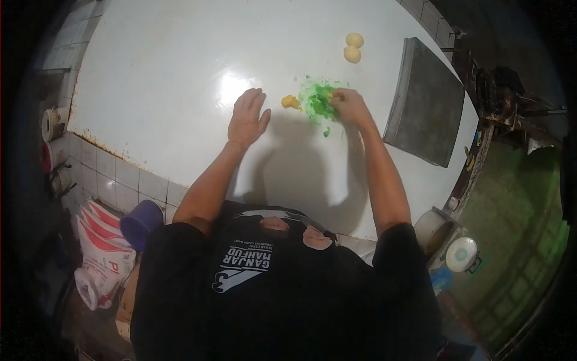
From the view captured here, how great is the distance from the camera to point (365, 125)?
1.272 feet

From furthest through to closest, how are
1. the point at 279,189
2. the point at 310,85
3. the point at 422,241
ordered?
the point at 422,241, the point at 279,189, the point at 310,85

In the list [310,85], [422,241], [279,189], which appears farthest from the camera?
[422,241]

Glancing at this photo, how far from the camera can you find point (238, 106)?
17.42 inches

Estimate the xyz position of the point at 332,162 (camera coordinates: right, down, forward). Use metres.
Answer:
(0.125, -0.049, 0.598)

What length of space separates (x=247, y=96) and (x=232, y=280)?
0.42m

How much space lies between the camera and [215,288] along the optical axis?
0.536 feet

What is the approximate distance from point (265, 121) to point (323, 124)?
18.0 cm

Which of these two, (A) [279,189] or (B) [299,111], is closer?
(B) [299,111]

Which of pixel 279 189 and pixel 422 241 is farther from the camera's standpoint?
pixel 422 241

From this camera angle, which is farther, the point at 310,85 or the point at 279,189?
the point at 279,189

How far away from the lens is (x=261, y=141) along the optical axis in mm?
522

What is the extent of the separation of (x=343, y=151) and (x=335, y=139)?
4.9 cm

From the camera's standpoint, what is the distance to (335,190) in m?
0.64

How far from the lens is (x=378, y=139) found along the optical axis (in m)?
0.39

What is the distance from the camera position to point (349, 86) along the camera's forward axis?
510mm

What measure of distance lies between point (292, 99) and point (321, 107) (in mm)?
96

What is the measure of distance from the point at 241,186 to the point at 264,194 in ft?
0.27

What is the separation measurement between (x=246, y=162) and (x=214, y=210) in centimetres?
21.6

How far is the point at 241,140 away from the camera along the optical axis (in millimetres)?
458

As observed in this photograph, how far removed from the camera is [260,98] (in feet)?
1.49

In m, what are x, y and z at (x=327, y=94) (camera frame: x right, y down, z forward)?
(0.089, -0.226, 0.457)

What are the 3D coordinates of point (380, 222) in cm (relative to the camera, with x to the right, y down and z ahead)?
(18.9, 9.8, 36.6)
